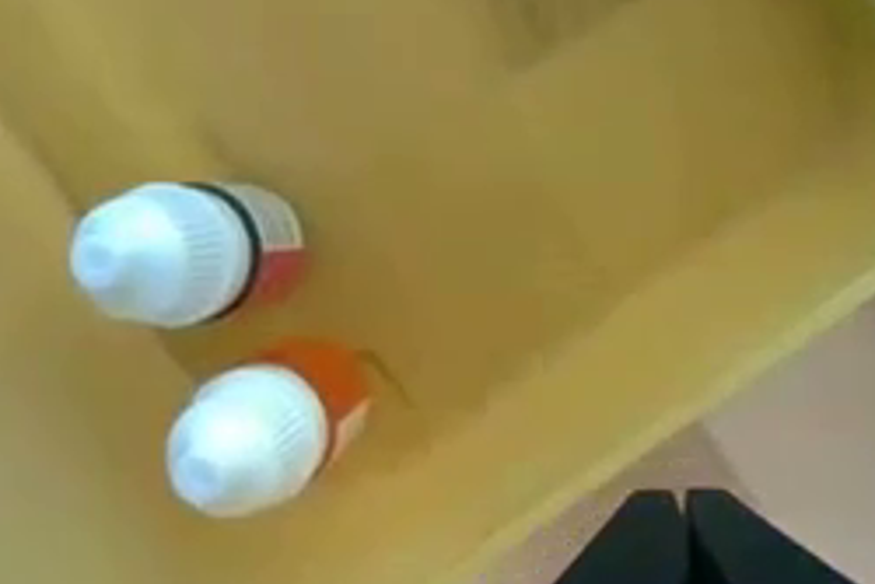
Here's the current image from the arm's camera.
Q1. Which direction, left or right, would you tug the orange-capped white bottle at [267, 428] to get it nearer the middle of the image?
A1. right

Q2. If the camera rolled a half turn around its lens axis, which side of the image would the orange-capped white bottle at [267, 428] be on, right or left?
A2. right

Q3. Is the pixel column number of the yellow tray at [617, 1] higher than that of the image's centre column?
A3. yes

